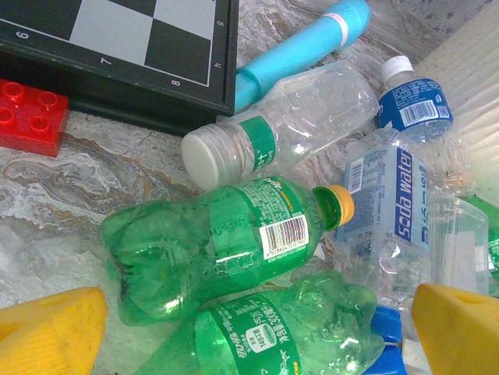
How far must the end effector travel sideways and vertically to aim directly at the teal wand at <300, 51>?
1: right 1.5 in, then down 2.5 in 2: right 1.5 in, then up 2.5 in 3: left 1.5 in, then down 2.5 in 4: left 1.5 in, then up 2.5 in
2
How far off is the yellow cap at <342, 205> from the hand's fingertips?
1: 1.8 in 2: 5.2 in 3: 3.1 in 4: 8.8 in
2
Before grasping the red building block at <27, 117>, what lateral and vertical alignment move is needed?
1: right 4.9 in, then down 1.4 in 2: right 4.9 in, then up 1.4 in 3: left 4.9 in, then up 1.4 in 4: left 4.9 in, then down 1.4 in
3
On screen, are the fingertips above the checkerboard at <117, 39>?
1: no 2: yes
1
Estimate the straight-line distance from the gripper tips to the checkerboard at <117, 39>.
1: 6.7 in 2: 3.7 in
1
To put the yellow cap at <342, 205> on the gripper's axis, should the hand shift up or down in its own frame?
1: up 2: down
2
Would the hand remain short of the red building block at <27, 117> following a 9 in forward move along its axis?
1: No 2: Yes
1
